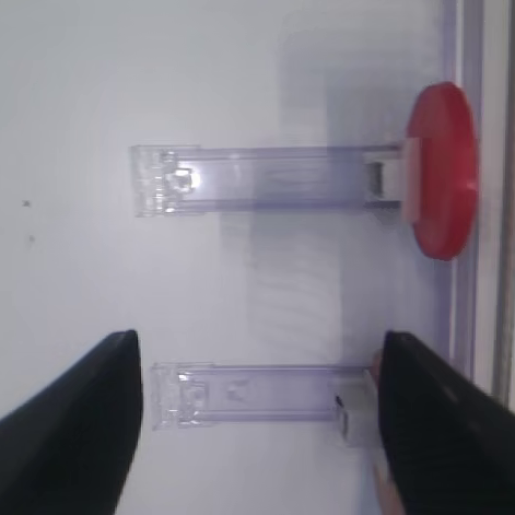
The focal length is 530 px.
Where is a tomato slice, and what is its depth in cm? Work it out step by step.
Location: (443, 171)
Edges: (437, 259), (444, 82)
Apparent span = √((444 − 437)² + (259 − 82)²) = 177 px
True span ≈ 7.8 cm
Depth = focal length × true span ÷ apparent span = 530 × 7.8 ÷ 177 = 23.4 cm
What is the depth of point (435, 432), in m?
0.089
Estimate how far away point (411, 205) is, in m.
0.250
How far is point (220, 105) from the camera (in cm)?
29.1
